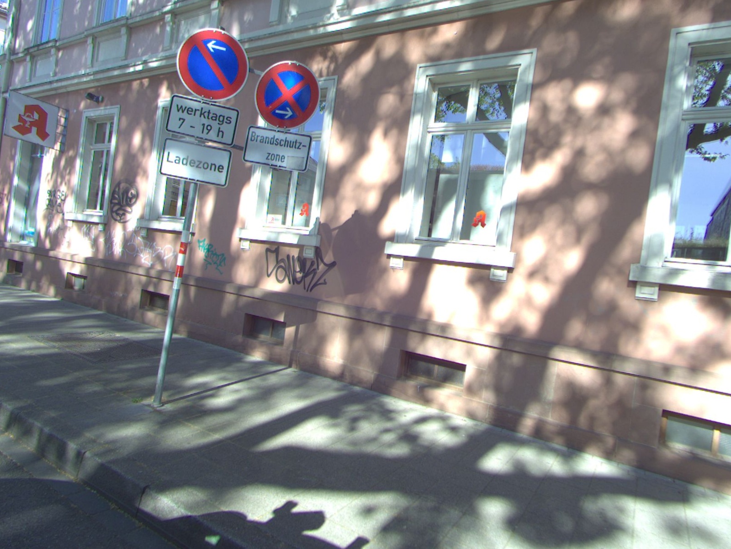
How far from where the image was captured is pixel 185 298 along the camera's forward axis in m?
7.08

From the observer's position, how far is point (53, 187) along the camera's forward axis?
9.77m

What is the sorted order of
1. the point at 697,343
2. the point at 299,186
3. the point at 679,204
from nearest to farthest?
1. the point at 697,343
2. the point at 679,204
3. the point at 299,186

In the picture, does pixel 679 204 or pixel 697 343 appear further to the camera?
pixel 679 204

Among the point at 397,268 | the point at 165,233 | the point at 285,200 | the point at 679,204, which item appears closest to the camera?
the point at 679,204

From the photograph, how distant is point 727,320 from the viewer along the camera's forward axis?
345cm

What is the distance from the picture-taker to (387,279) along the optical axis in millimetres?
5177

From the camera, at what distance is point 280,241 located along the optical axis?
6.06 m

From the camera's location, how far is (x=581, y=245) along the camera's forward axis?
13.4 feet

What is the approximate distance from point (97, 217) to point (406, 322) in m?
6.71

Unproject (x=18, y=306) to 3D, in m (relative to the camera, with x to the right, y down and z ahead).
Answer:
(-5.92, 0.53, 8.02)

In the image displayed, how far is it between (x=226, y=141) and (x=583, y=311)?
3.48m

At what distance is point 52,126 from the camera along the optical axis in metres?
9.50

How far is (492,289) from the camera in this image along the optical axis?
4487 mm

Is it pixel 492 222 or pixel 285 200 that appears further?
pixel 285 200

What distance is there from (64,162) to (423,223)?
817cm

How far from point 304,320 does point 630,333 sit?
3636 mm

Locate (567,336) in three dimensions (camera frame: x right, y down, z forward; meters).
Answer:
(1.87, 0.55, 4.08)

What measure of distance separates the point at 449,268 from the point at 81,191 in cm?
812

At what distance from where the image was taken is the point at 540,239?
14.1 ft

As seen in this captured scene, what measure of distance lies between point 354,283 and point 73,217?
22.0 feet

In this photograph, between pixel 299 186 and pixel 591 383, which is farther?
pixel 299 186

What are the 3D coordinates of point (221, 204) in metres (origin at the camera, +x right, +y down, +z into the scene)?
(-2.13, -1.00, 6.88)
